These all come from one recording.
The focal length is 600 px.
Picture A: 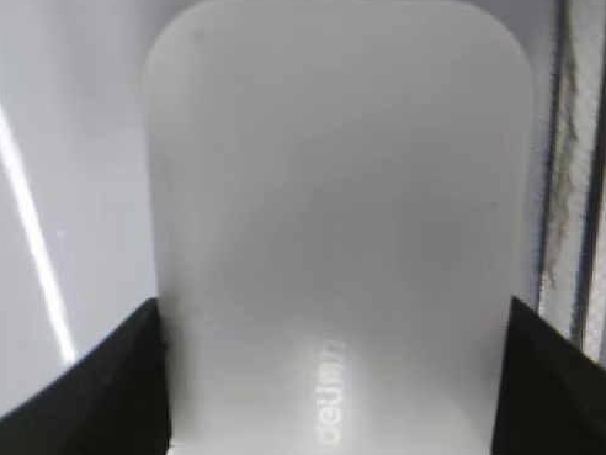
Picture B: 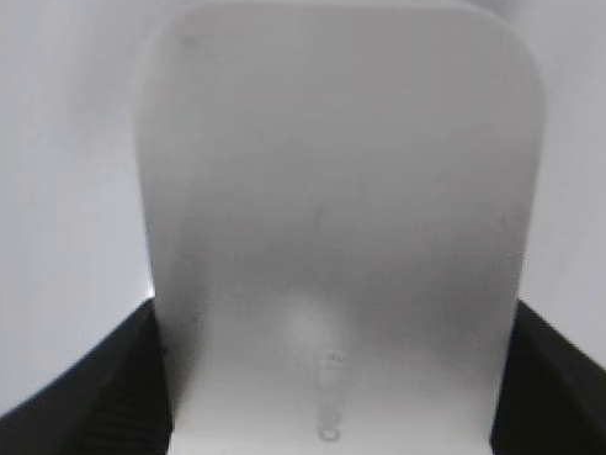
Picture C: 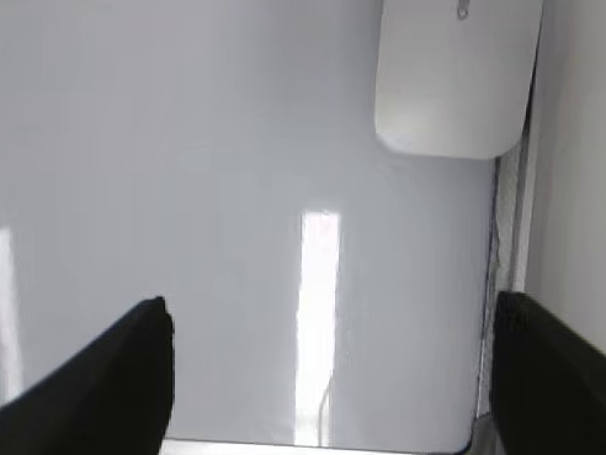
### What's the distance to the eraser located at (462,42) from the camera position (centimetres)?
23.3

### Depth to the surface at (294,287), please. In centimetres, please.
30.0

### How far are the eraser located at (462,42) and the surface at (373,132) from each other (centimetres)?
6.3

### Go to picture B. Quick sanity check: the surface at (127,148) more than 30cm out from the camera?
no

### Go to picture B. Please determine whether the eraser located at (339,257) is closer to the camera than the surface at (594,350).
yes

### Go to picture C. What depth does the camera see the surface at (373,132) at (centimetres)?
28.0

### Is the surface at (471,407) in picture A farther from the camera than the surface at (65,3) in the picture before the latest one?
no

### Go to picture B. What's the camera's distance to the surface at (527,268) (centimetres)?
21.5

